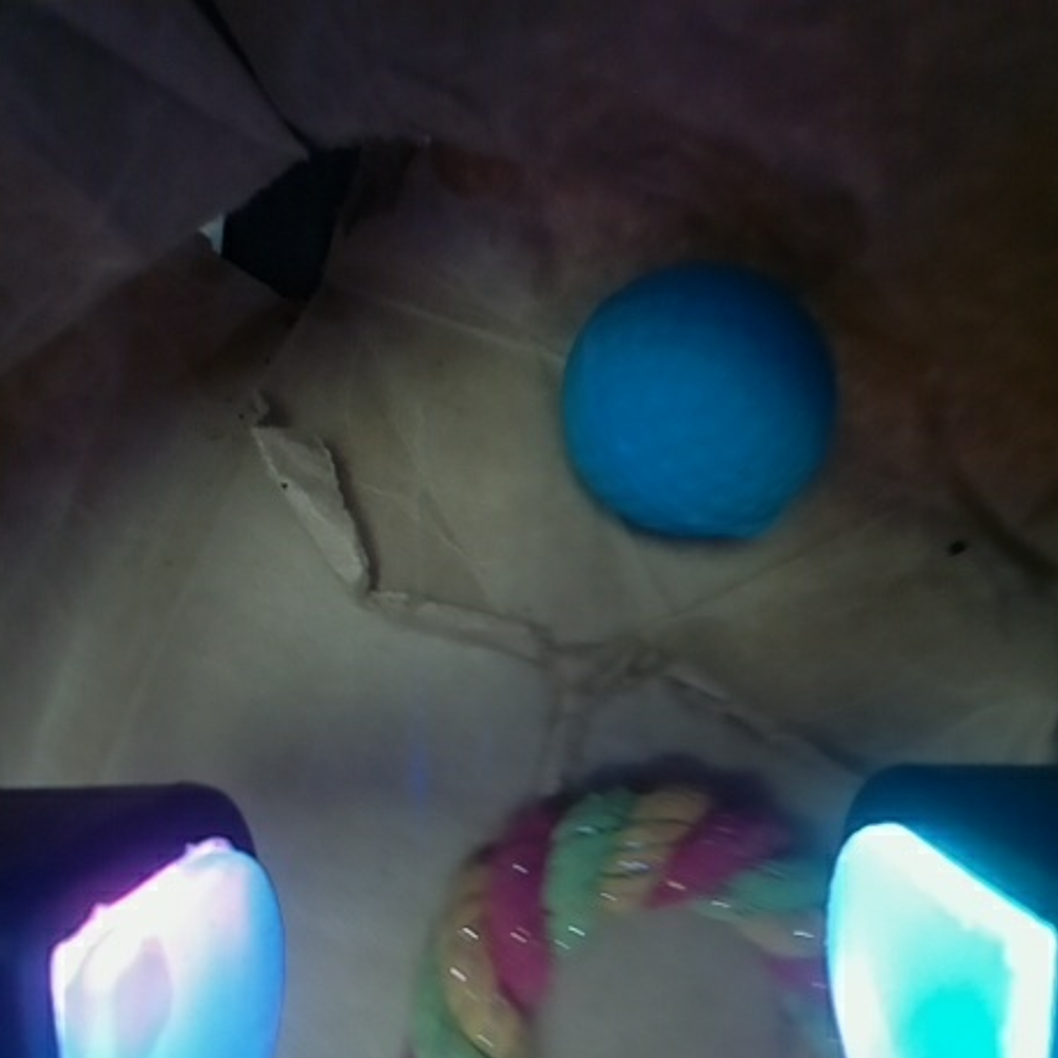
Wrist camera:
Input: Set the gripper width for the blue ball: how wide is it?
Output: 0.039 metres
Input: Depth of the blue ball from the viewer?
Output: 0.104 metres
